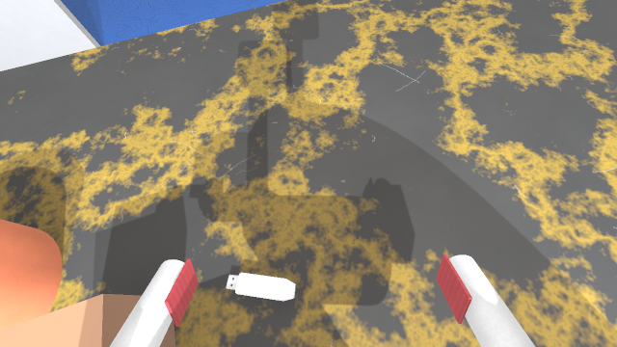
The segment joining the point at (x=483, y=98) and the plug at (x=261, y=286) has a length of 22.4 centimeters.
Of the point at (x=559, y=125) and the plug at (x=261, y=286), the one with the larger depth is the point at (x=559, y=125).
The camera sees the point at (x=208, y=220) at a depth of 18.2 centimeters.
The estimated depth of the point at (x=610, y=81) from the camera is 21.3 centimeters.
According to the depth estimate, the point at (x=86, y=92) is 25.1 centimeters from the camera.
